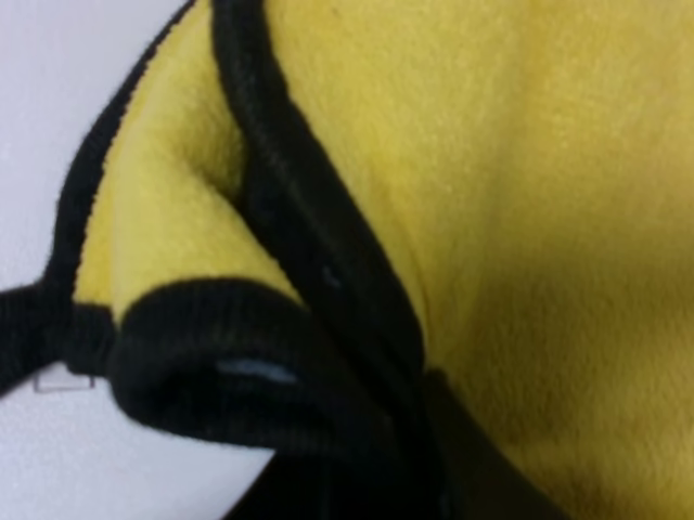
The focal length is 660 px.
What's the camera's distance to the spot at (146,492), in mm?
117

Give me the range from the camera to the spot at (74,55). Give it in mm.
119

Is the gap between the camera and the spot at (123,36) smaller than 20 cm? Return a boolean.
true

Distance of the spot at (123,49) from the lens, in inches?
4.8

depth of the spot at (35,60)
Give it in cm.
11.6

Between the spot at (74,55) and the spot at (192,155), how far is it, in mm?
39

